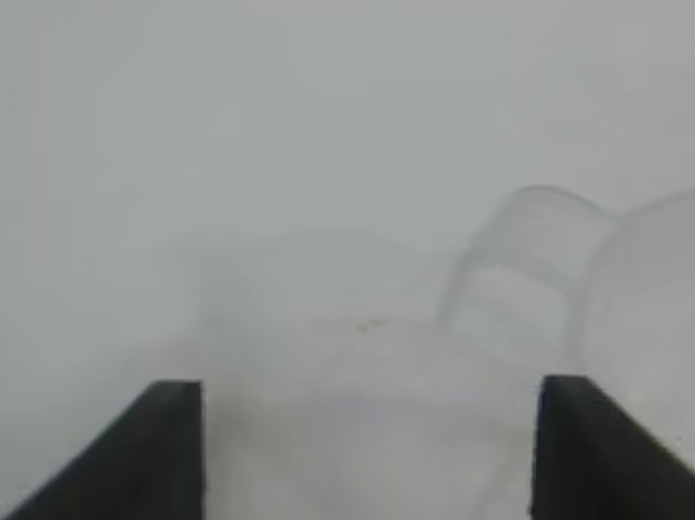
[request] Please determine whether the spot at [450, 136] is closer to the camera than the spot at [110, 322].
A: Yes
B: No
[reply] B
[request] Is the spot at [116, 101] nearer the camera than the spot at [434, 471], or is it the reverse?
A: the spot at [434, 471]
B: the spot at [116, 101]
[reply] A
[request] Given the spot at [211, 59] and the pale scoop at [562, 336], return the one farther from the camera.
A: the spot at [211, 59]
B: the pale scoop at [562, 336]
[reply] A
